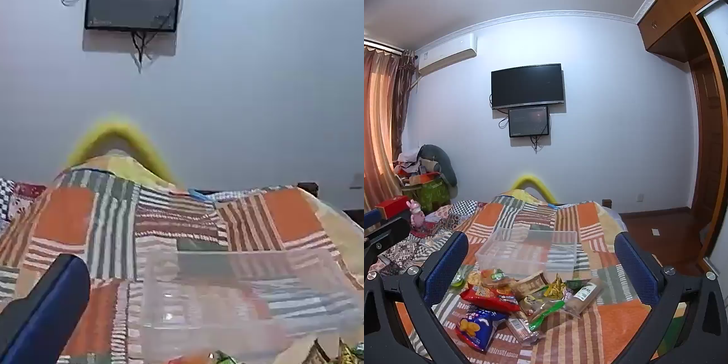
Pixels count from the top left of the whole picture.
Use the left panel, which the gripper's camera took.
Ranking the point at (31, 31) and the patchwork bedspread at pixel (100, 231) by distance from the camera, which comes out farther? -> point at (31, 31)
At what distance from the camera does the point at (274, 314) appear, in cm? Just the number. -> 50.9
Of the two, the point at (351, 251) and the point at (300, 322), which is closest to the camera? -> point at (300, 322)
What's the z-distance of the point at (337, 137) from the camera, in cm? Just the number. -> 190.6
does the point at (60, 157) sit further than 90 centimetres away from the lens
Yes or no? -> Yes.
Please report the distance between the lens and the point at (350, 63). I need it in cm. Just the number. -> 176.4
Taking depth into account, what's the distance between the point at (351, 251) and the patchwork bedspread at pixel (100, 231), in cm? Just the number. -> 53.4
